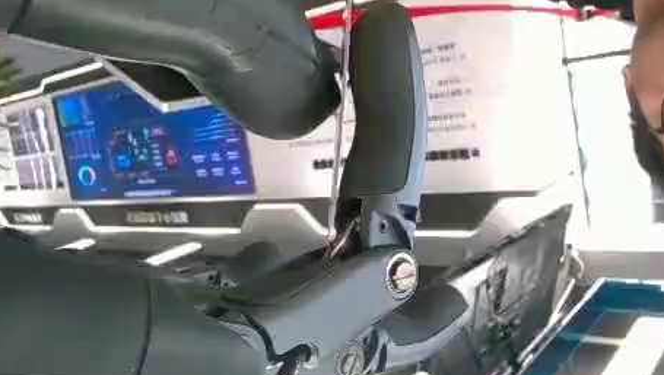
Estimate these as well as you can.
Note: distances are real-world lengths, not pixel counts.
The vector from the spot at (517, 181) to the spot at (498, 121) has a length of 1.6 ft.
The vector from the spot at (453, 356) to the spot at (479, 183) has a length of 8.6 ft.
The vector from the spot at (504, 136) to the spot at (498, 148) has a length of 0.4 ft.
